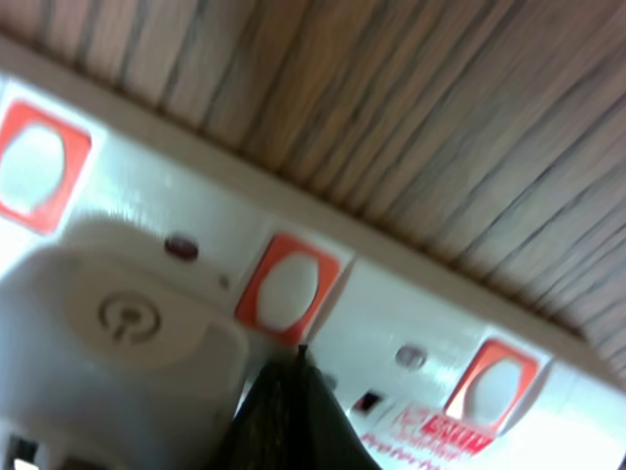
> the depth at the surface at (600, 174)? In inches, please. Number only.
3.8
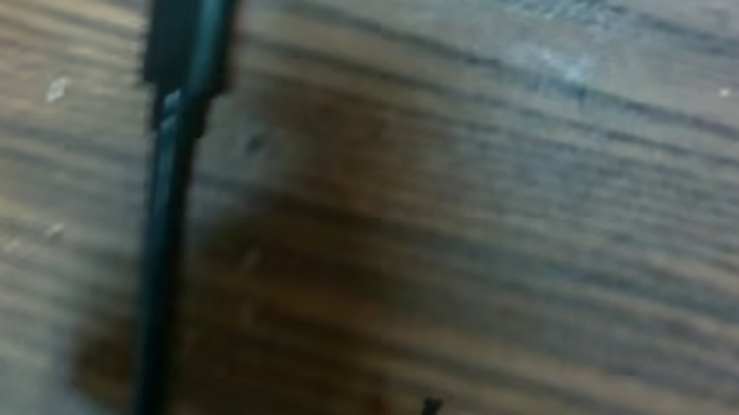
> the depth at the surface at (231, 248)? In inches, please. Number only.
4.3
